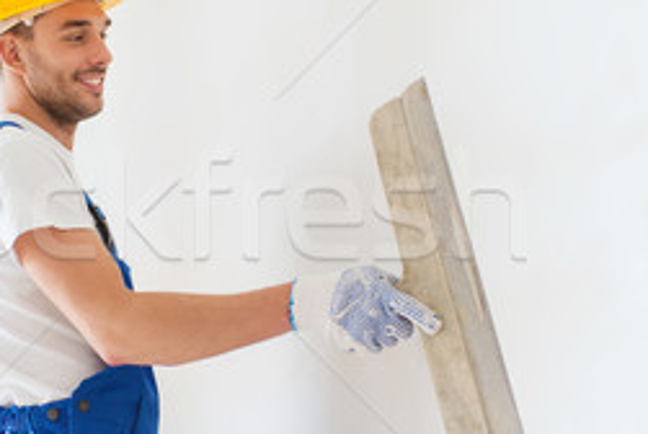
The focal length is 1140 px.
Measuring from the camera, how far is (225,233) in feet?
7.24

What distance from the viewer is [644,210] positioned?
1152mm

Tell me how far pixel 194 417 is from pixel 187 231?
0.40 meters

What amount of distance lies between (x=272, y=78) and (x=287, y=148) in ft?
0.50

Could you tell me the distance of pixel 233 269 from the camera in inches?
85.3

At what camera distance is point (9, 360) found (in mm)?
1546

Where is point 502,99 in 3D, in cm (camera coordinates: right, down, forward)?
(21, -14, 138)

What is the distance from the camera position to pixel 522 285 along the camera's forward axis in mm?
1337

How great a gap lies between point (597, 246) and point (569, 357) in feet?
0.42

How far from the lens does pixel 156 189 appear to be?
8.75 feet

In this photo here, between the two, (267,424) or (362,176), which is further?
(267,424)

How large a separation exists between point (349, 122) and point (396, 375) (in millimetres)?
397

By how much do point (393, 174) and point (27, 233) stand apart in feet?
1.60

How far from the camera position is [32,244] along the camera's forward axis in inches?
57.7

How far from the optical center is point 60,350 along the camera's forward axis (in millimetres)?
1545

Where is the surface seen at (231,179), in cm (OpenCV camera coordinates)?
(-18, -7, 220)

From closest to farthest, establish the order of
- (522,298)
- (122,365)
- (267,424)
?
(522,298)
(122,365)
(267,424)

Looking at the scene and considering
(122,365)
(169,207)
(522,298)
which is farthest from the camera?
(169,207)

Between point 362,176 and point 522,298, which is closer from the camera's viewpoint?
point 522,298

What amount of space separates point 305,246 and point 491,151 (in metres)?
0.52

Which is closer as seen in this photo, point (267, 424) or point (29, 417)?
point (29, 417)

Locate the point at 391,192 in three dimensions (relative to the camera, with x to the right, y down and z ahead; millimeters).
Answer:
(85, -32, 1507)

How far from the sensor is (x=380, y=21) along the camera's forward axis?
65.0 inches
